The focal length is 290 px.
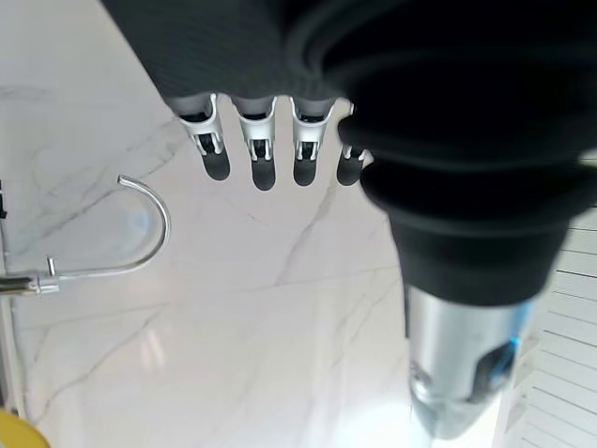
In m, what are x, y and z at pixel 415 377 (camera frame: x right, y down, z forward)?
(0.039, 0.051, 0.095)

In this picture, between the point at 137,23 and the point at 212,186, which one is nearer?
the point at 137,23

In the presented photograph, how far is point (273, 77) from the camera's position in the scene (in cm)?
8.7

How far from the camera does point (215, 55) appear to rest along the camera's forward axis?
82 millimetres

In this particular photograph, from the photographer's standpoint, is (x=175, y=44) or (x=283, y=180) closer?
(x=175, y=44)

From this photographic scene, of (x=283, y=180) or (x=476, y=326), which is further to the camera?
(x=283, y=180)

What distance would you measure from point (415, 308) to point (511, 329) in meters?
0.03

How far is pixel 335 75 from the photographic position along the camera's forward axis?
0.07 metres

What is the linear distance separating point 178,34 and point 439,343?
0.11 metres

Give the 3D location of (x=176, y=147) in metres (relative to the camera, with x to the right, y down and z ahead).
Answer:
(-0.318, -0.198, 0.792)

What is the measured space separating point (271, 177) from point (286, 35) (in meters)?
0.10

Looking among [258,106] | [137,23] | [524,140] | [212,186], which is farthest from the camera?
[212,186]

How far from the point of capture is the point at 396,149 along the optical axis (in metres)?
0.06

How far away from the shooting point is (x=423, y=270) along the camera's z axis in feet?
0.24

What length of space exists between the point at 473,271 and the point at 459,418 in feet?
0.20

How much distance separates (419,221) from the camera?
2.62 inches

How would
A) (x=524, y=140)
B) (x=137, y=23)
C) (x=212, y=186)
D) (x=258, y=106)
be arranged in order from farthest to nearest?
1. (x=212, y=186)
2. (x=258, y=106)
3. (x=137, y=23)
4. (x=524, y=140)

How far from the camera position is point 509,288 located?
6.9 cm

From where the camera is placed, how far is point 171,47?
8.1 centimetres

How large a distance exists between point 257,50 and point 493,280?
0.08 m

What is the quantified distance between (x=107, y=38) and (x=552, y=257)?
0.91 m

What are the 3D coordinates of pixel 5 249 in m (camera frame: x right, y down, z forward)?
(-0.613, 0.054, 0.623)

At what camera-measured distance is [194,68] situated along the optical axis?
3.42 inches
